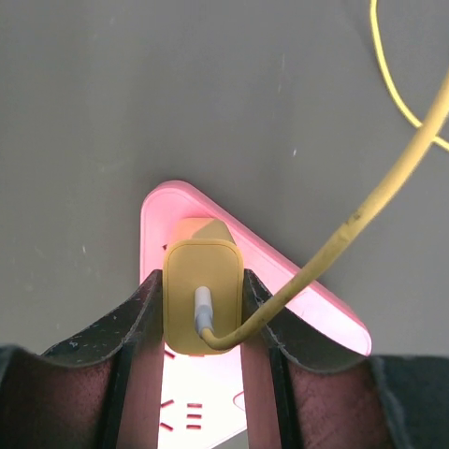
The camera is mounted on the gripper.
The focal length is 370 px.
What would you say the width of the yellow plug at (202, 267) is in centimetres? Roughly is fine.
3
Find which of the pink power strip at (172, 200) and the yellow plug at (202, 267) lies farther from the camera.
pink power strip
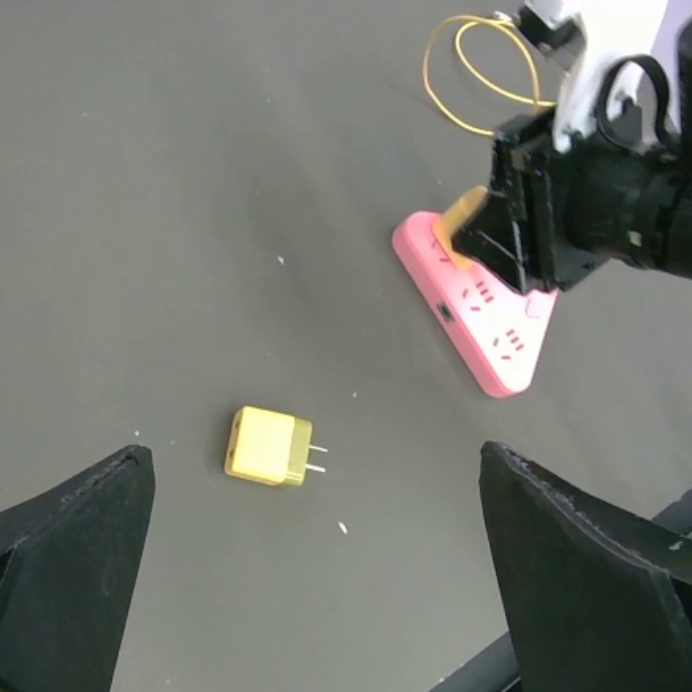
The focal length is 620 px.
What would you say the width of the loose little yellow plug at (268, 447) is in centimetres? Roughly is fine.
5
